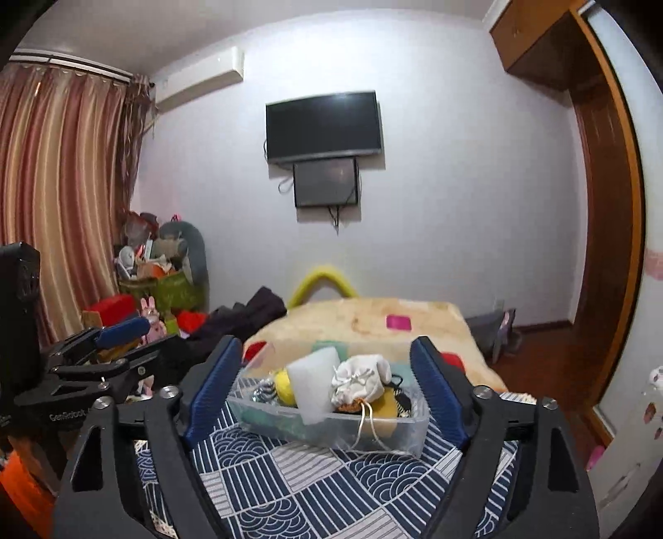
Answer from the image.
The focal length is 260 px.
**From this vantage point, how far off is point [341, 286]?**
168 cm

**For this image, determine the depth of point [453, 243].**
150 cm

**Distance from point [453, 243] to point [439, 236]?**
11 cm

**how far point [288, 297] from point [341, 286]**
39 cm

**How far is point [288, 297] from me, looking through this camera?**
178 cm

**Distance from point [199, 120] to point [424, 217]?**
180 cm

